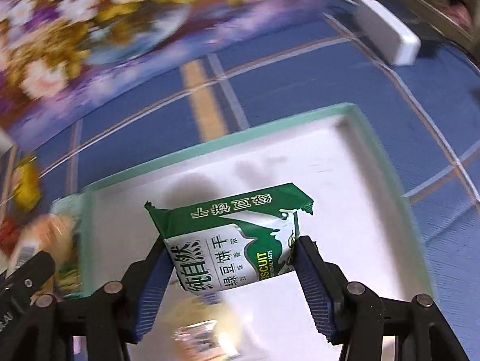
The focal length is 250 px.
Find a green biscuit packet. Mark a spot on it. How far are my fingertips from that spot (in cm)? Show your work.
Where the fingertips would meet: at (233, 241), depth ~ 12.9 cm
Green biscuit packet: at (232, 244), depth ~ 10.5 cm
Ahead = object depth - fingertip depth = 10.5 - 12.9 = -2.4 cm
Right of the fingertips ~ -0.1 cm
Down from the fingertips ~ -0.5 cm
Total distance = sqrt(ahead**2 + right**2 + down**2) = sqrt((-2.4)**2 + (-0.1)**2 + (-0.5)**2) = 2.5 cm
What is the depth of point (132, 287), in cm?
7.5
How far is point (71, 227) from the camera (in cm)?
22.8
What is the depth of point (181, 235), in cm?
10.3
